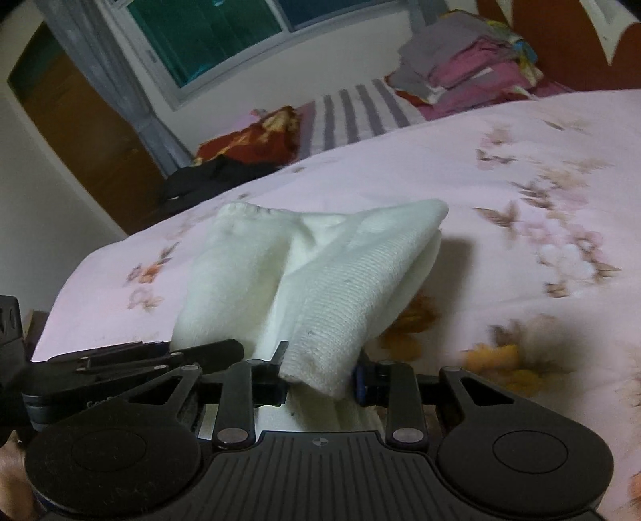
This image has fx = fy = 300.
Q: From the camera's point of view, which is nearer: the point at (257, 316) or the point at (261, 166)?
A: The point at (257, 316)
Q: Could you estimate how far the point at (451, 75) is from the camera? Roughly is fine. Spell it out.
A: Thirty-seven inches
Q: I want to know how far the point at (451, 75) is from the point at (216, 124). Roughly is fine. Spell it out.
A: Sixty inches
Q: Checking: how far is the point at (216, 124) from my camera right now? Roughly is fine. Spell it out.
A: Sixty-nine inches
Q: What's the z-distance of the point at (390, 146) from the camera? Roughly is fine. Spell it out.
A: Seventeen inches
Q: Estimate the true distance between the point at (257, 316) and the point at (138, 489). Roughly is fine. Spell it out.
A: Six inches
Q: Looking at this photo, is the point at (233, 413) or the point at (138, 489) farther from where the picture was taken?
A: The point at (233, 413)
